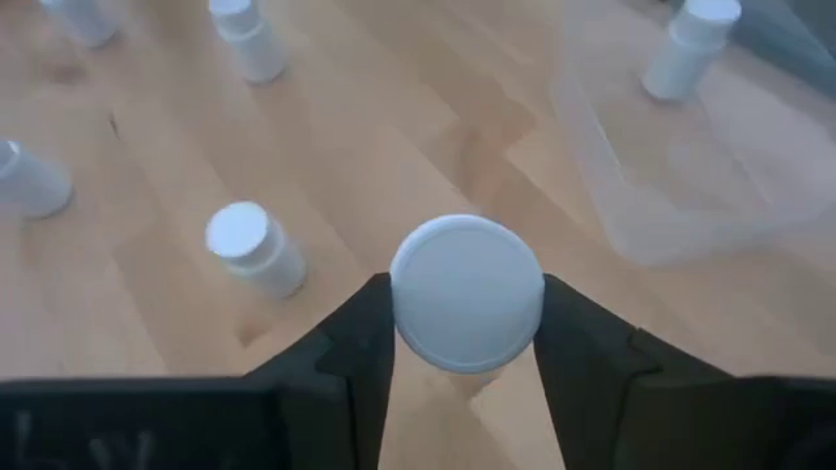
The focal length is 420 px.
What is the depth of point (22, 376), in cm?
25.9
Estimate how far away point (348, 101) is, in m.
0.371
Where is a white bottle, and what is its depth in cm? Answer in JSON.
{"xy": [700, 25], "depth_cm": 28.7}
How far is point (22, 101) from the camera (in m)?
0.409
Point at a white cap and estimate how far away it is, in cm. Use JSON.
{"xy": [468, 285], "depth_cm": 9.8}
